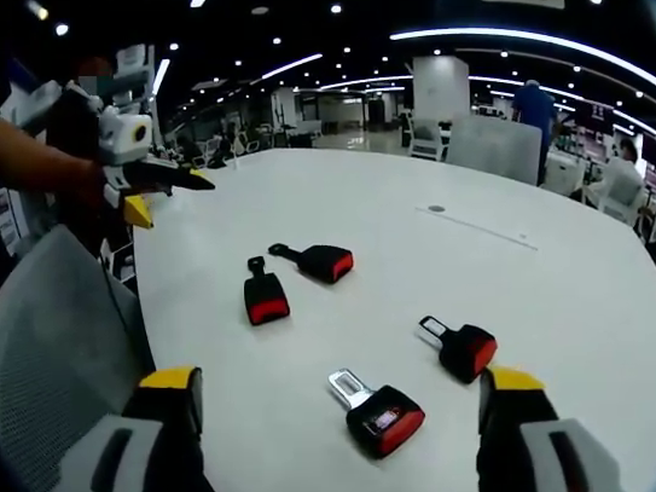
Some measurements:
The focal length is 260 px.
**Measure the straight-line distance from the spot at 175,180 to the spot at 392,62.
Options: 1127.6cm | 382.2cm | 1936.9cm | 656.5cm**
656.5cm

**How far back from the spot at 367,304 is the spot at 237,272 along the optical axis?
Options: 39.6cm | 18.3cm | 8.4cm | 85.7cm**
8.4cm

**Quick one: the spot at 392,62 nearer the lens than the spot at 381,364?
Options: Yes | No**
No

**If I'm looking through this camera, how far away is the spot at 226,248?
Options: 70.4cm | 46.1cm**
46.1cm

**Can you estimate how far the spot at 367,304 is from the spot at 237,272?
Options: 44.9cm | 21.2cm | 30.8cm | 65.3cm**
21.2cm

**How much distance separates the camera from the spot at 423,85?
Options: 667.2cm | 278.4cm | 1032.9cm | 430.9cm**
430.9cm

